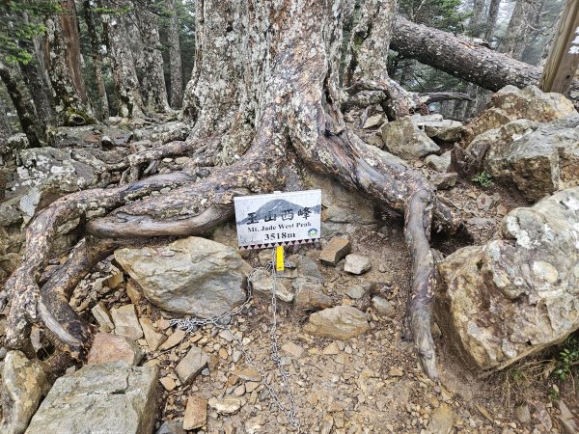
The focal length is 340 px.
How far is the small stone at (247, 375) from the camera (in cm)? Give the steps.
Edge pixels: (234, 373), (261, 375)
Actual size ~ 22.2 cm
Size in pixels = sqrt((261 - 234)**2 + (375 - 373)**2) = 27 px
Depth = focal length * actual size / size in pixels = 340 * 22.2 / 27 = 279.6 cm
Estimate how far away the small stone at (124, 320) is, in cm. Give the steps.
Edge pixels: (125, 304), (134, 340)
Actual size ~ 34.1 cm
Size in pixels = sqrt((134 - 125)**2 + (340 - 304)**2) = 37 px
Depth = focal length * actual size / size in pixels = 340 * 34.1 / 37 = 313.4 cm
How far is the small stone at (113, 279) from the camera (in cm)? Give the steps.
Edge pixels: (104, 285), (123, 273)
Actual size ~ 23.7 cm
Size in pixels = sqrt((123 - 104)**2 + (285 - 273)**2) = 22 px
Depth = focal length * actual size / size in pixels = 340 * 23.7 / 22 = 366.3 cm
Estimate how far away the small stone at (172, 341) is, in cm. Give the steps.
Edge pixels: (162, 350), (184, 330)
Actual size ~ 26.6 cm
Size in pixels = sqrt((184 - 162)**2 + (350 - 330)**2) = 30 px
Depth = focal length * actual size / size in pixels = 340 * 26.6 / 30 = 301.5 cm
